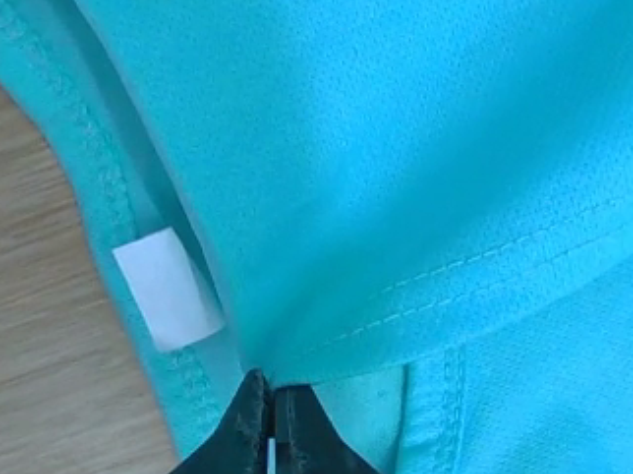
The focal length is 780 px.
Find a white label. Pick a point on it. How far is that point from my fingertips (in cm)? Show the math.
Where the fingertips would meet: at (277, 394), depth ≈ 14.9 cm
White label: at (172, 296), depth ≈ 16.9 cm
Ahead = object depth - fingertip depth = 16.9 - 14.9 = 2.0 cm
Right of the fingertips ≈ -2.4 cm
Down from the fingertips ≈ -1.9 cm
Straight-line distance = √(ahead² + right² + down²) = √(2.0² + (-2.4)² + (-1.9)²) = 3.7 cm
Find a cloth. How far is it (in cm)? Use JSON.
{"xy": [521, 122], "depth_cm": 15.8}
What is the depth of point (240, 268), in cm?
16.2
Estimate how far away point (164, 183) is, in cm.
16.8
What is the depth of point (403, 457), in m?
0.18
